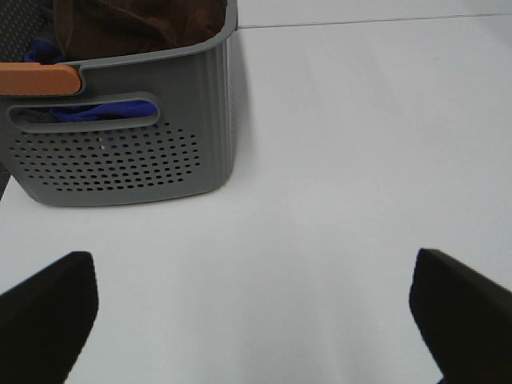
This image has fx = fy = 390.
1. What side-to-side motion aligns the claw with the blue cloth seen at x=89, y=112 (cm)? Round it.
left by 14 centimetres
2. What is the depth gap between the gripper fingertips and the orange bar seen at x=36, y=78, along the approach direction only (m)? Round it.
approximately 0.20 metres
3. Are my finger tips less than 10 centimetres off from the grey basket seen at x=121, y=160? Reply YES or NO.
NO
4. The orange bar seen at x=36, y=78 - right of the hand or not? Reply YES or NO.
NO
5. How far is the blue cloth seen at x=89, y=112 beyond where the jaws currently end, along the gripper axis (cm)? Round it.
approximately 25 centimetres
